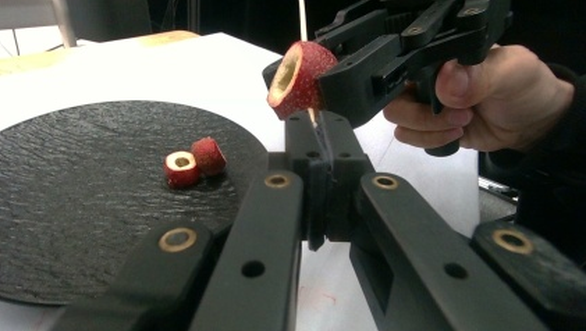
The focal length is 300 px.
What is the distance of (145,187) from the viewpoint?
0.226m

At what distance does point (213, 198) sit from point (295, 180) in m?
0.159

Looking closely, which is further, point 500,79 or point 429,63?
point 500,79

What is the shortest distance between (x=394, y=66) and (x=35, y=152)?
25.4 cm

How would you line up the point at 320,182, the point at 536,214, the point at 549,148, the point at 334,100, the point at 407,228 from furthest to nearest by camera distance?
the point at 536,214
the point at 549,148
the point at 334,100
the point at 320,182
the point at 407,228

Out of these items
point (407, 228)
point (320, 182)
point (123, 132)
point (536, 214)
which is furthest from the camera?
point (536, 214)

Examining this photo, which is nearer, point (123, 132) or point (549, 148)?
point (549, 148)

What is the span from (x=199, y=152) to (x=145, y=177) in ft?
0.154

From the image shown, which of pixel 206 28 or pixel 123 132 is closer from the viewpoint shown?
pixel 123 132

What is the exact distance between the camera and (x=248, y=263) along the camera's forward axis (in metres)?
0.056

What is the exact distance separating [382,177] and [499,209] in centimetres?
160.7

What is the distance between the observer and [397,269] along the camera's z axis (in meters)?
0.061

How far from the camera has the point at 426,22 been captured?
12.9 cm

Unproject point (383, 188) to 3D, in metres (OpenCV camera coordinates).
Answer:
(0.024, 0.006, 0.079)

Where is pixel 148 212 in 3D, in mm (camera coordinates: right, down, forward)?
(-100, 32, 208)

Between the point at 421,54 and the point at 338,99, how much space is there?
0.043m

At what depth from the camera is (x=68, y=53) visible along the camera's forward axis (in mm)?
410

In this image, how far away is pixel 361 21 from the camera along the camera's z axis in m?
0.166

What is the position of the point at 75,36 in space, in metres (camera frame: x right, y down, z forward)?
(-1.169, -0.693, 1.615)

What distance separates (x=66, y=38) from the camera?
155.7 centimetres

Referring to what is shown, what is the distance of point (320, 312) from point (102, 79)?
0.364 meters

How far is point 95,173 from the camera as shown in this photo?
0.738ft

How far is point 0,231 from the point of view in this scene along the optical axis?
169mm
